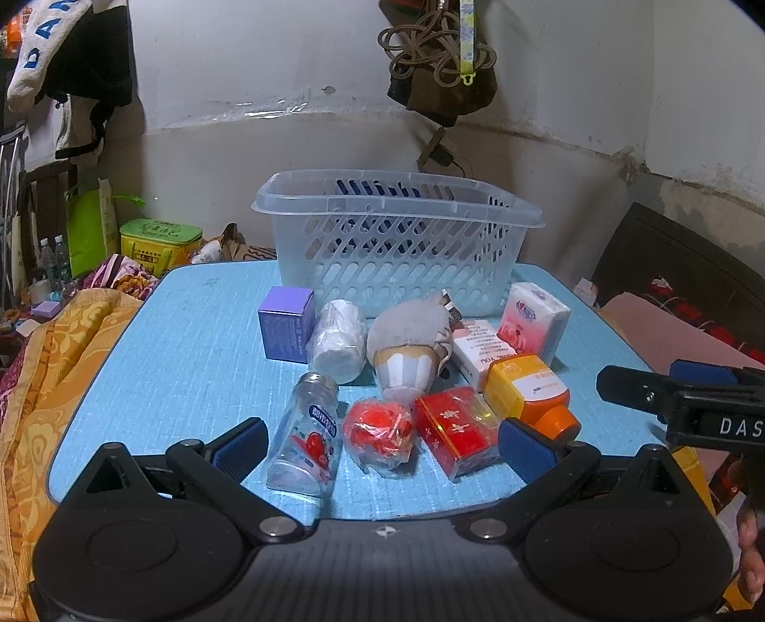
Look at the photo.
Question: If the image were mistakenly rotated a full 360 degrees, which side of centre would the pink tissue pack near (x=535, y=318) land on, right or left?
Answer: Right

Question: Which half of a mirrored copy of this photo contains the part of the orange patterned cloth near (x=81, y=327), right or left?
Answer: Right

